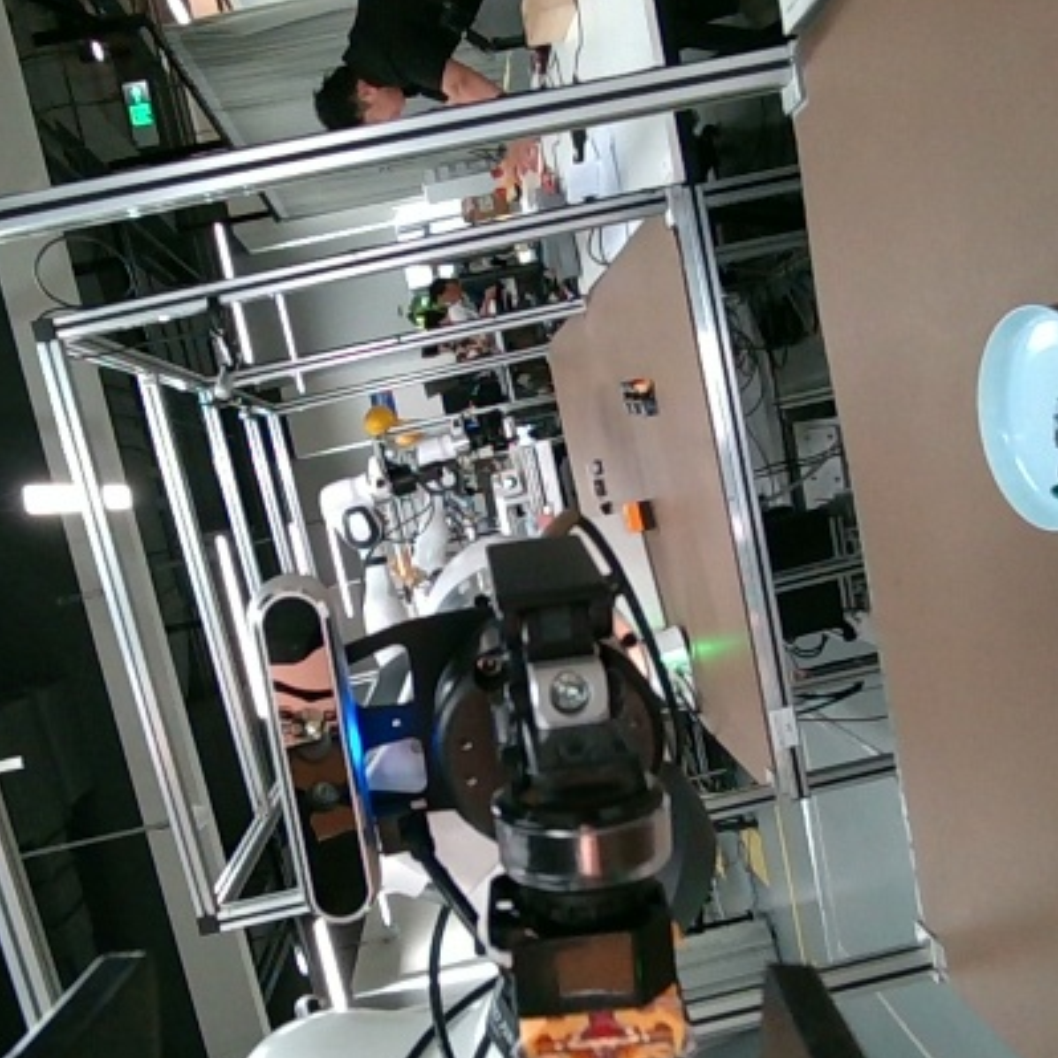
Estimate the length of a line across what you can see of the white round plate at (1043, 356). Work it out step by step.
Real span ≈ 17.6 cm
Edge pixels: (1052, 308), (1052, 529)
Span in pixels = 529 - 308 = 221 px
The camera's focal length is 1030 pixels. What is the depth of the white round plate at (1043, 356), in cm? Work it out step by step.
Depth = focal length * real span / span in pixels = 1030 * 17.6 / 221 = 82.0 cm
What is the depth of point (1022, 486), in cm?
88.7
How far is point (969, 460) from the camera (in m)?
1.002
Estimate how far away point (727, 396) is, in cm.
191.4
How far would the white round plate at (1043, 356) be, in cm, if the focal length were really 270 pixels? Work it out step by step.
Depth = focal length * real span / span in pixels = 270 * 17.6 / 221 = 21.5 cm
